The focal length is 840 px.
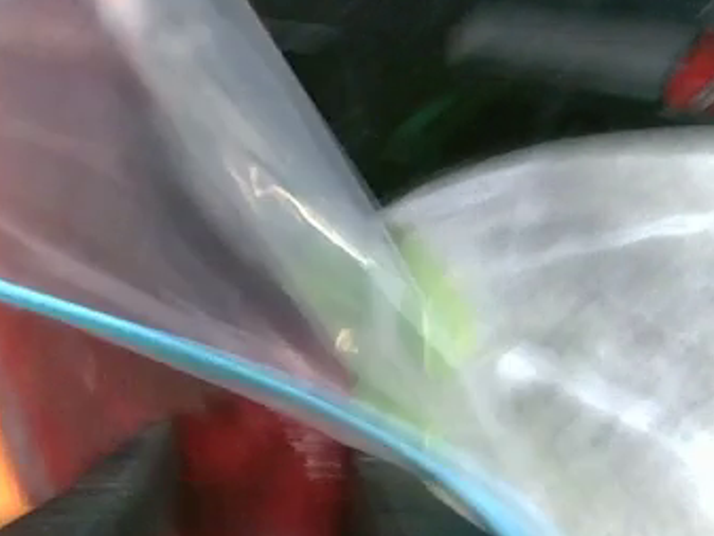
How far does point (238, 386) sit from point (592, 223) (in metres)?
0.134

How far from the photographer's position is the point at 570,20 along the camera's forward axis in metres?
0.113

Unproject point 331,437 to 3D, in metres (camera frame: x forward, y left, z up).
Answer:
(0.132, 0.004, -0.027)

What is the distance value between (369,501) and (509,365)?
12.1 centimetres

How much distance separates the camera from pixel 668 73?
114 millimetres

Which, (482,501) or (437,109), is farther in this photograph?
(482,501)

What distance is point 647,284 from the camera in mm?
235

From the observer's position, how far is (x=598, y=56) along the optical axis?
0.378 ft

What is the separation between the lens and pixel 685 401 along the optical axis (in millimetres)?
228

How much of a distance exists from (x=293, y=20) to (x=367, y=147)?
0.041 metres

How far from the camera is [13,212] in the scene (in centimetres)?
17.7

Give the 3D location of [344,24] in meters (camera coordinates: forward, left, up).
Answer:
(0.130, 0.002, 0.037)

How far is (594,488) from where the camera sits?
21.6 centimetres

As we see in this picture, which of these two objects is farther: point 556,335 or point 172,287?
point 556,335

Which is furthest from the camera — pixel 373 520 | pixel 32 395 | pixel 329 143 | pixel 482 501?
pixel 482 501

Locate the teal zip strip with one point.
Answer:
[20,293]

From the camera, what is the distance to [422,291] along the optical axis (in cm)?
22.3

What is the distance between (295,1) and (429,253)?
0.109 meters
